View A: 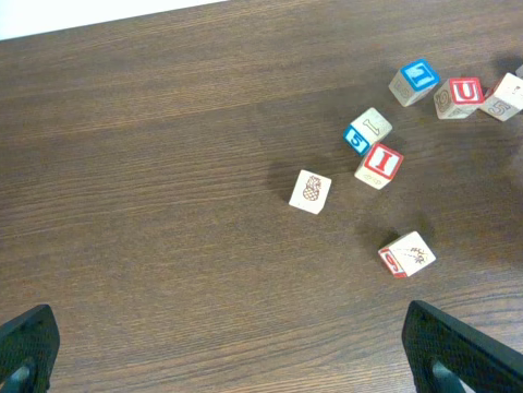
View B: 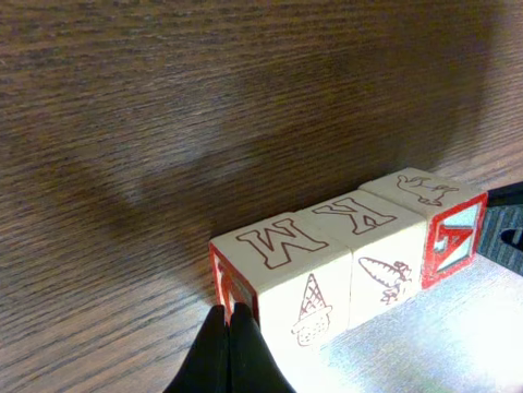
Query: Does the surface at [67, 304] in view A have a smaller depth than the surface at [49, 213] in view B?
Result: No.
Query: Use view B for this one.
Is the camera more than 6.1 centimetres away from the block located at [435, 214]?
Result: Yes.
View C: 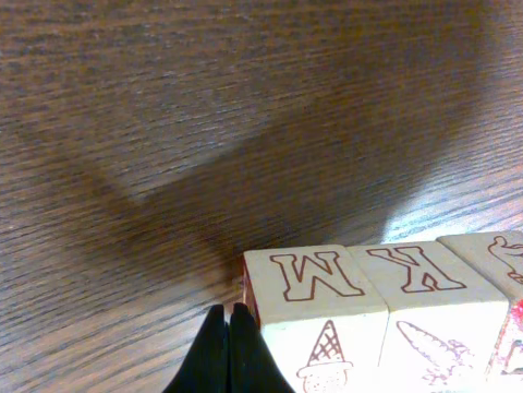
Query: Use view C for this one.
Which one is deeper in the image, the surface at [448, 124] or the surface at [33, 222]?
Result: The surface at [448, 124].
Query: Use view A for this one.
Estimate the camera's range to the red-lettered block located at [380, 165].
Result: 34.9 centimetres.
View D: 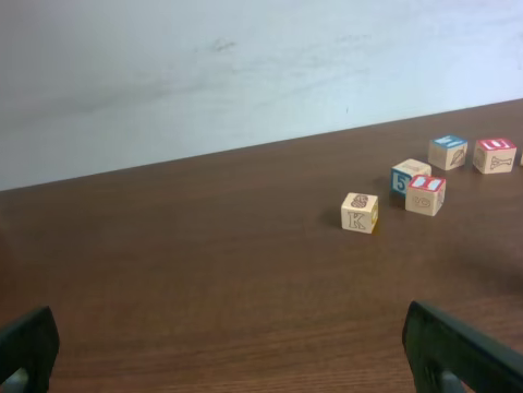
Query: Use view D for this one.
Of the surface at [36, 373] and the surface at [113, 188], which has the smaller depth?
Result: The surface at [36, 373].
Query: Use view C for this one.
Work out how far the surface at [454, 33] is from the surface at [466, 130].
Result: 3.8 centimetres.
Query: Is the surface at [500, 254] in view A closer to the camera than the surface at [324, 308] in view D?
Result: No.
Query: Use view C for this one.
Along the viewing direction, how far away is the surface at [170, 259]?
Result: 9.4 centimetres.
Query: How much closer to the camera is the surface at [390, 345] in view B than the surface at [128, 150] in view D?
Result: 42.2 centimetres.
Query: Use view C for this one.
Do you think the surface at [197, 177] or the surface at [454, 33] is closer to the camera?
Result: The surface at [197, 177].
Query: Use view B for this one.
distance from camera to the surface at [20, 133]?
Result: 7.2 centimetres.
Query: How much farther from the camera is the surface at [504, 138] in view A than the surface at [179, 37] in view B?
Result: 31.1 centimetres.
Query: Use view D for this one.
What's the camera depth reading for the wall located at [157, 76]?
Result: 56.1 centimetres.
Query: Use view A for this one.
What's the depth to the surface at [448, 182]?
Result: 38.0 centimetres.
